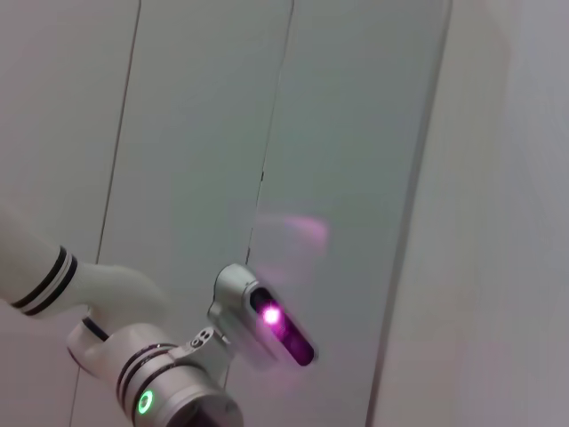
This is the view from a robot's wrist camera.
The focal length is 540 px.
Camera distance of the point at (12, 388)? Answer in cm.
130.5
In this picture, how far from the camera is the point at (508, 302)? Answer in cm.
76.9
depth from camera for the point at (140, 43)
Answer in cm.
120.6
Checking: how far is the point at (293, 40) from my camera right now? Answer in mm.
1197
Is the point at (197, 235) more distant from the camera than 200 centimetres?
no
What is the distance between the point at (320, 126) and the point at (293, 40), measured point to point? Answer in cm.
19.8
